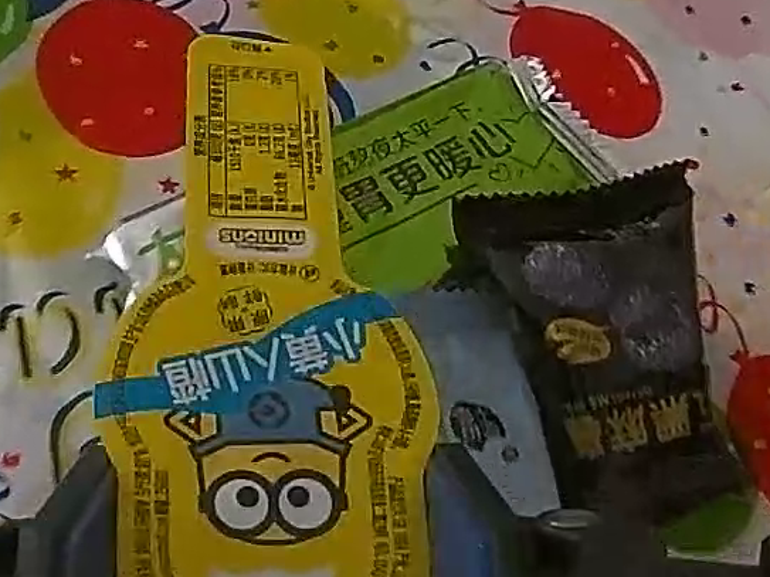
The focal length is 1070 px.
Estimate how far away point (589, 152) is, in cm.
24.2
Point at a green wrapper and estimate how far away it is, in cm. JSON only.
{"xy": [457, 160], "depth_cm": 23.1}
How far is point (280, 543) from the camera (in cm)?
14.5
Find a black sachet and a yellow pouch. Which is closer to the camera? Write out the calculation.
Black sachet: at (627, 352), depth ≈ 19.6 cm
Yellow pouch: at (265, 409), depth ≈ 15.4 cm
Depths: 15.4 < 19.6
Closer to the camera: yellow pouch
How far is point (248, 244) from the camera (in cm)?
16.9
